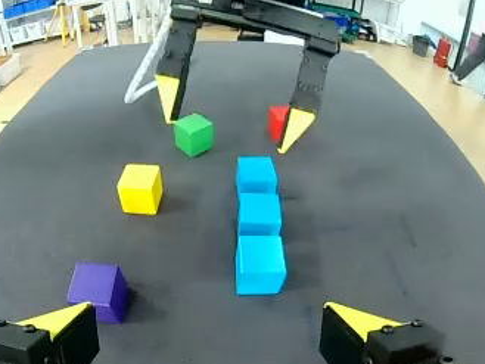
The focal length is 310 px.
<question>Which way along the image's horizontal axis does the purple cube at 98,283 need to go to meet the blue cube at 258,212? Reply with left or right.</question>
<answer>right</answer>
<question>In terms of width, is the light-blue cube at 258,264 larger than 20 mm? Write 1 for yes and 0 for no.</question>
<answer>1</answer>
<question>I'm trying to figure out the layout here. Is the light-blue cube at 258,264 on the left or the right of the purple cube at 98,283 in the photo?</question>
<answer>right</answer>
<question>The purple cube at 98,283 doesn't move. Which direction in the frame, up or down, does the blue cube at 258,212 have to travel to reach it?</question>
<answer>down</answer>
